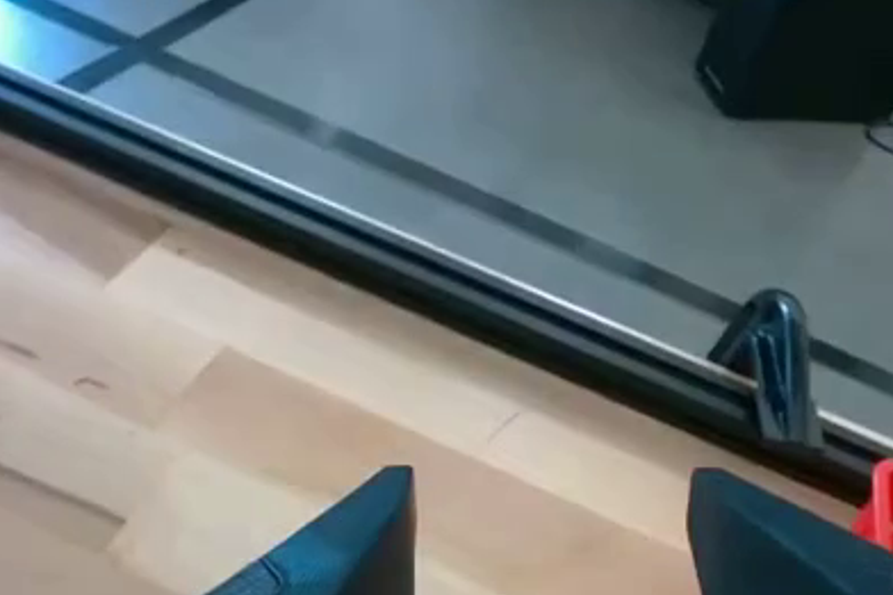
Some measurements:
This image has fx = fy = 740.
pointing line of jaws within 2 centimeters of the black frame rail at pixel (463, 297)
no

The black frame rail at pixel (463, 297) — depth? In cm, please. A rough figure will do. Just the number.
30

